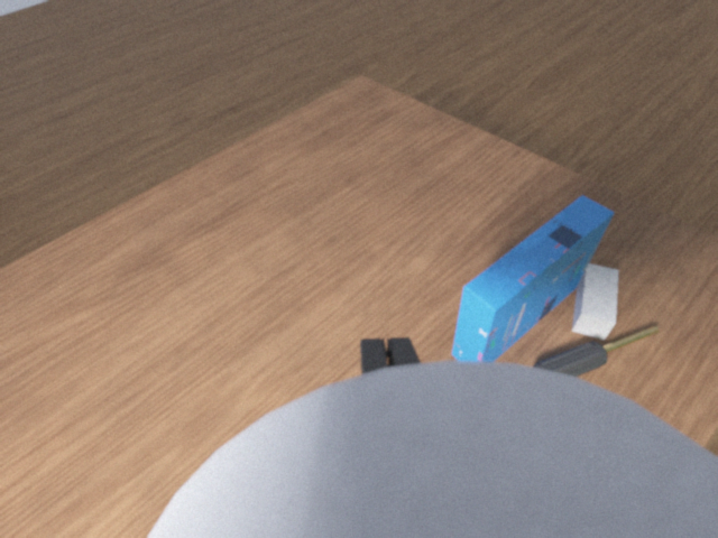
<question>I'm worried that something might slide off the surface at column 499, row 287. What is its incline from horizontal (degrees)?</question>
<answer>0</answer>
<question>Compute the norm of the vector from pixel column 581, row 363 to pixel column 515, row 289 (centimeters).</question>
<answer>12</answer>
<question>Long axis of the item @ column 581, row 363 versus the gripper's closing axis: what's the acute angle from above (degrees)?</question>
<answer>18</answer>
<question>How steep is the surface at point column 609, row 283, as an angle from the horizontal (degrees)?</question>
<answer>0</answer>
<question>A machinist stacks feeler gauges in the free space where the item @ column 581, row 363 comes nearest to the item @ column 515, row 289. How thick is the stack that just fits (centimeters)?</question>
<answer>3</answer>
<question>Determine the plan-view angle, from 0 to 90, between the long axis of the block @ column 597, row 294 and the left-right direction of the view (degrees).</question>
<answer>68</answer>
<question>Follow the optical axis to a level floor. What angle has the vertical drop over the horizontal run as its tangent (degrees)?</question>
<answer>50</answer>
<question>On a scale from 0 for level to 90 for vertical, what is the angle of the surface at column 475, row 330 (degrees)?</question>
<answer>90</answer>
